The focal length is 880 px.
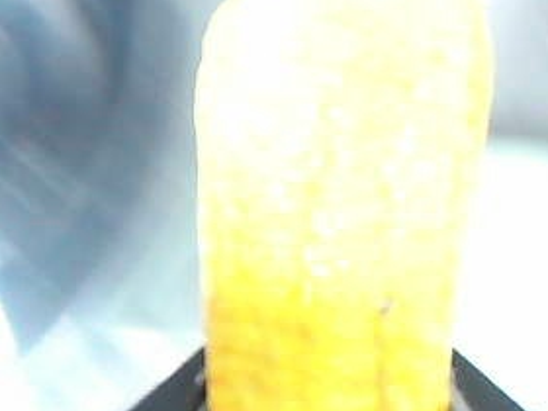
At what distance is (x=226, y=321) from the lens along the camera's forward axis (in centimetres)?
10.5

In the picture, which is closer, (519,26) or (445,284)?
(445,284)

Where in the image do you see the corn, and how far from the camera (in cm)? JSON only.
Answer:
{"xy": [343, 314], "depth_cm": 9.9}

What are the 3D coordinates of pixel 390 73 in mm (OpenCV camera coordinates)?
(13, -15, 100)

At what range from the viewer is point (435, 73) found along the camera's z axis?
0.101 metres

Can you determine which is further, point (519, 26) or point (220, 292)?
point (519, 26)

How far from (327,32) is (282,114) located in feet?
0.036

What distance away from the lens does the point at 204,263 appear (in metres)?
0.109

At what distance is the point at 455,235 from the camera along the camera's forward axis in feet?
0.340

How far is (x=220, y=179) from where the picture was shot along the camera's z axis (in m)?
0.104

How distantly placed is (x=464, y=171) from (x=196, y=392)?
4.5cm

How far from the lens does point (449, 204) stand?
10.2 cm

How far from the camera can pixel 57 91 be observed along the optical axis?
31.9 cm

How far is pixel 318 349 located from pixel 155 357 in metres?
0.233

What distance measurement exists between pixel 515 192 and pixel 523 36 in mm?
62

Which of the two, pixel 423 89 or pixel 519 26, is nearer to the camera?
pixel 423 89

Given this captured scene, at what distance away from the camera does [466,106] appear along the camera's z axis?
0.104 meters

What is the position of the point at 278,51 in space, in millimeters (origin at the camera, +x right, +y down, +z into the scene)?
(1, -18, 102)
